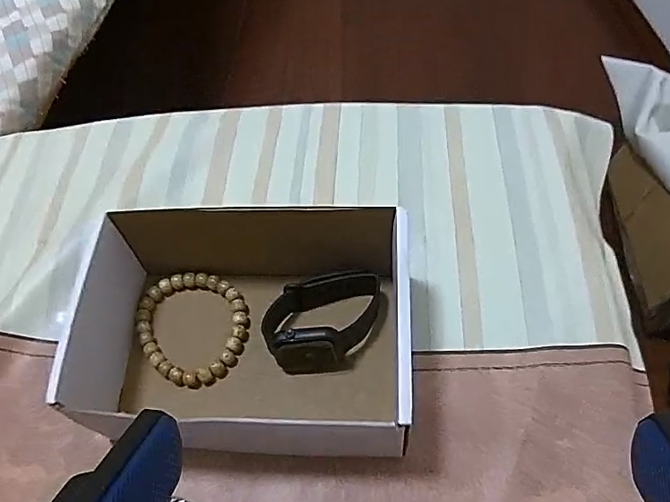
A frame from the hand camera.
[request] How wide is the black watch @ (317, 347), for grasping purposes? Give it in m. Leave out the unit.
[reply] 0.069
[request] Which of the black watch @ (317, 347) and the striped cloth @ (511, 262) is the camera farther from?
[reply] striped cloth
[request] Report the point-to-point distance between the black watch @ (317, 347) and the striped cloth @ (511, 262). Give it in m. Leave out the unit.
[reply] 0.140
